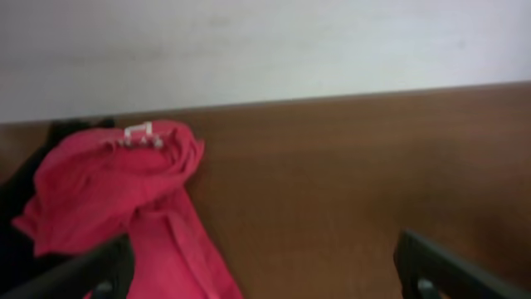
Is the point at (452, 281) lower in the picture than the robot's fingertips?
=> Yes.
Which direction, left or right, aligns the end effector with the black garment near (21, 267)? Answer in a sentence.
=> To line up with the black garment near (21, 267), the gripper must shift left.
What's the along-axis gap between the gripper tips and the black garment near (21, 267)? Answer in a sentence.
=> The gripper's remaining advance to be level with the black garment near (21, 267) is 6.1 in.
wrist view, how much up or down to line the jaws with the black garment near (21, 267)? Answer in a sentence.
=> Seen from the wrist camera, the black garment near (21, 267) sits off the gripper axis vertically, at 7.7 in down.
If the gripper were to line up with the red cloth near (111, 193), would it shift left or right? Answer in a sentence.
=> Relative to the gripper, the red cloth near (111, 193) is on the left.
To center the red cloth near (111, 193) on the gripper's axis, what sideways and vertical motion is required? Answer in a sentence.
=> The in-plane displacement from the gripper axis to the red cloth near (111, 193) amounts to 7.7 in left and 5.1 in down.
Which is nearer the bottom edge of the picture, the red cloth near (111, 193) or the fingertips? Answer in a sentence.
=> The fingertips are closer to the bottom edge than the red cloth near (111, 193).
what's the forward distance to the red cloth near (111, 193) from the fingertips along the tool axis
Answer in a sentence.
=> The fingertips would draw level with the red cloth near (111, 193) after a forward move of 8.3 in.
